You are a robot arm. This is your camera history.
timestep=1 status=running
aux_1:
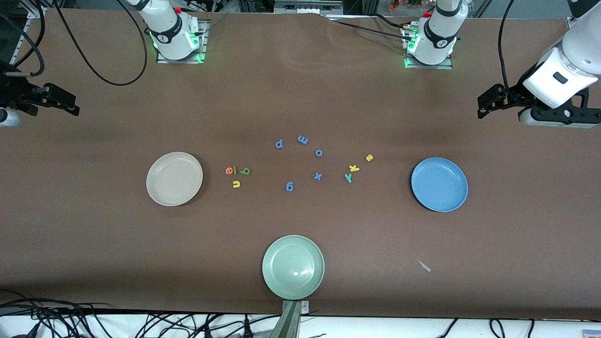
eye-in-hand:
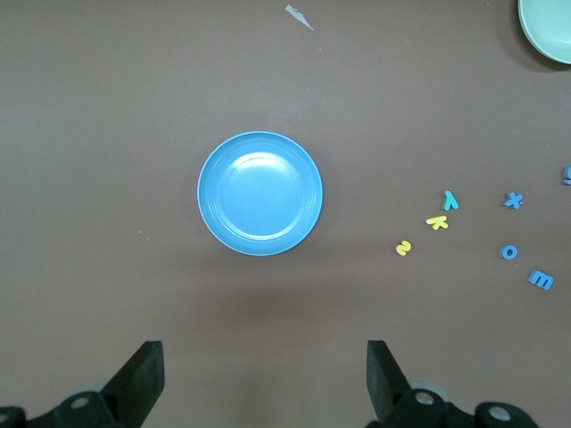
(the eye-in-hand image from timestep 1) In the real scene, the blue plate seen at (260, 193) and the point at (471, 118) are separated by 36.4cm, point to point.
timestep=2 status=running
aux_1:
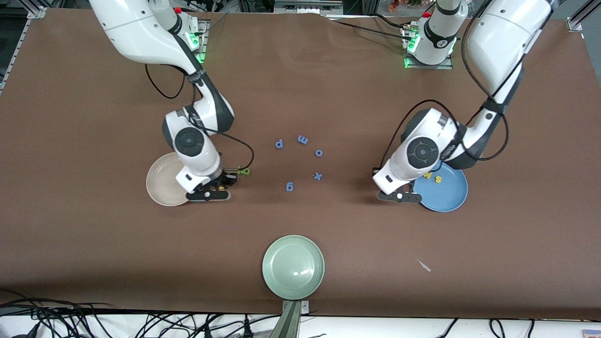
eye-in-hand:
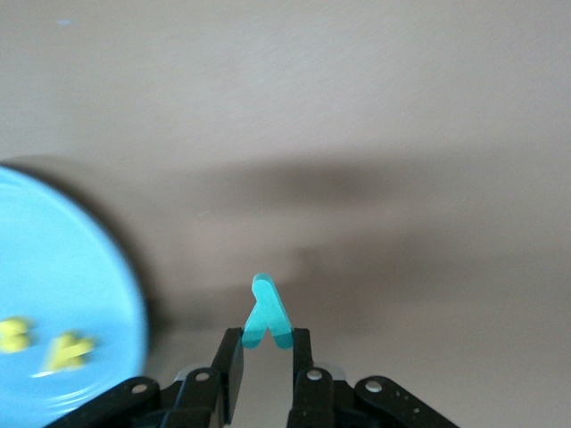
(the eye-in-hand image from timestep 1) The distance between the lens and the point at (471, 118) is 55.8cm.
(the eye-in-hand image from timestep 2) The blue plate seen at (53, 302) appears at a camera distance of 22.7cm.
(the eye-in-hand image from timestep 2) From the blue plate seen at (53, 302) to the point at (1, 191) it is 7.7cm.
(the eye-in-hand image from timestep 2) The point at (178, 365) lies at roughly 24.1cm from the camera.
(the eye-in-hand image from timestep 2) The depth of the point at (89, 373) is 23.6cm.
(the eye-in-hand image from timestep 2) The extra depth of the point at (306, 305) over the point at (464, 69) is 3.8cm.
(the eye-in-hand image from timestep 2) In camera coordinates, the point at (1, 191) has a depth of 20.5cm.
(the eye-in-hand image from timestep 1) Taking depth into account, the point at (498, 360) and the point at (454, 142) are 39.7cm apart.
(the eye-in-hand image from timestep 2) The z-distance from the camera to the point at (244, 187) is 20.9cm.
